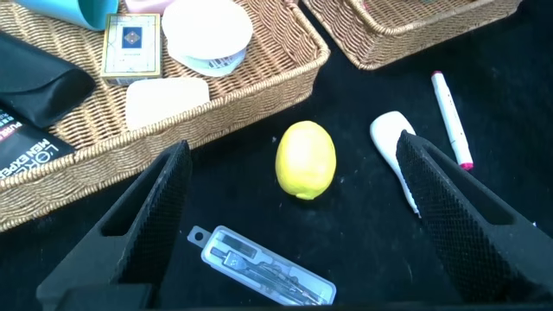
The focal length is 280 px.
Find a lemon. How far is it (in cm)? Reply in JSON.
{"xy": [306, 154], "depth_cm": 26.4}
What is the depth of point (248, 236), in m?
0.276
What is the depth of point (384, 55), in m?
0.390
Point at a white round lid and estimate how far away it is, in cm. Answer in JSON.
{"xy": [208, 27], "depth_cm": 32.9}
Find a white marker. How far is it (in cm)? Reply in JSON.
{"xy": [455, 133], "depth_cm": 36.0}
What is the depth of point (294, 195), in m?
0.303
